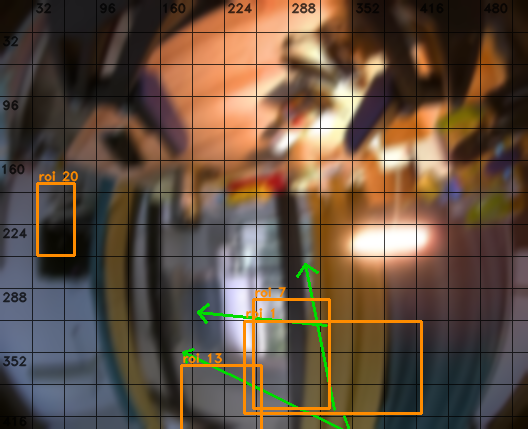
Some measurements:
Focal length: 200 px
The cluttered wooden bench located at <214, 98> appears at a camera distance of 0.303 metres.
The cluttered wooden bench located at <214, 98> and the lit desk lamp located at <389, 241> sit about 0.400 metres from each other.
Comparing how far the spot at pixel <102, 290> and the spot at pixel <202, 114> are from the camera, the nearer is the spot at pixel <202, 114>.
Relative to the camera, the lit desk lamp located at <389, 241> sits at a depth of 0.320 metres.
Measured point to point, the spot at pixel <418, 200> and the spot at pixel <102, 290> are 1.418 metres apart.
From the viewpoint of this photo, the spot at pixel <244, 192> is 0.625 metres away.
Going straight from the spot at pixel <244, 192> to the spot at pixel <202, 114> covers 0.314 metres.
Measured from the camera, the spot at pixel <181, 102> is 0.295 metres away.
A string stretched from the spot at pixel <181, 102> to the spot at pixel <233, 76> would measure 0.105 metres.
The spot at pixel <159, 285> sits 1.015 metres from the camera.
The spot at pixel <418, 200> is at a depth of 0.425 metres.
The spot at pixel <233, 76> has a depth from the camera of 0.261 metres.
